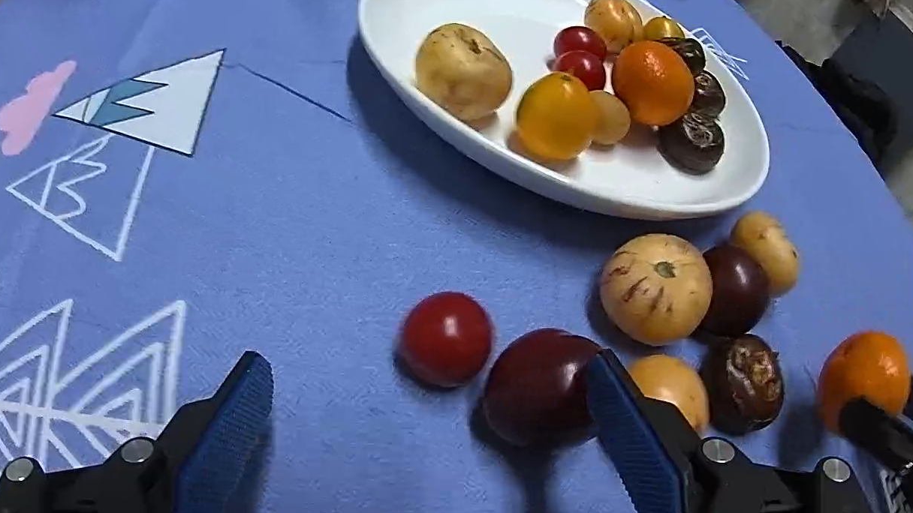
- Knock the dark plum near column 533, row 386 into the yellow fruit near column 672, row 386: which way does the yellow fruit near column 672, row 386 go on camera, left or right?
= right
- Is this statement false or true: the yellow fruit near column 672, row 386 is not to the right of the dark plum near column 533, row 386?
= false
